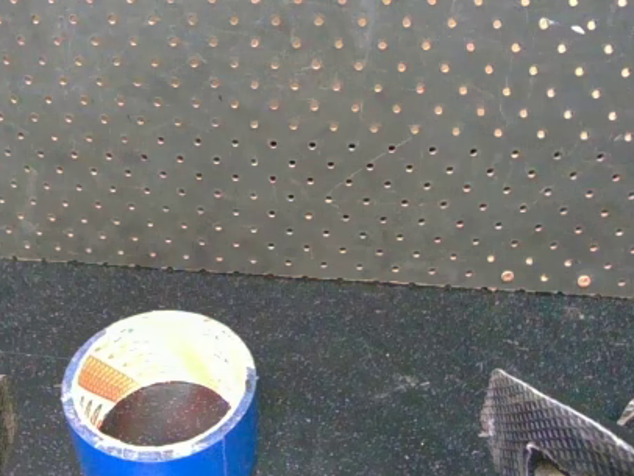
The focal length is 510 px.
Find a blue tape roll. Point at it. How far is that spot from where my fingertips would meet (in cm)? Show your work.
Where the fingertips would meet: pixel (250, 380), depth ≈ 9.9 cm
Blue tape roll: pixel (200, 467), depth ≈ 21.6 cm
Ahead = object depth - fingertip depth = 21.6 - 9.9 = 11.7 cm
Right of the fingertips ≈ -2.1 cm
Down from the fingertips ≈ 7.3 cm
Straight-line distance = √(ahead² + right² + down²) = √(11.7² + (-2.1)² + 7.3²) = 13.9 cm
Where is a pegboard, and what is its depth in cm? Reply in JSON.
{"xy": [436, 111], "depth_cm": 31.4}
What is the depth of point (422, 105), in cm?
31.3
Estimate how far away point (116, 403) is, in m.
0.283
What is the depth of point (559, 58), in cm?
29.2
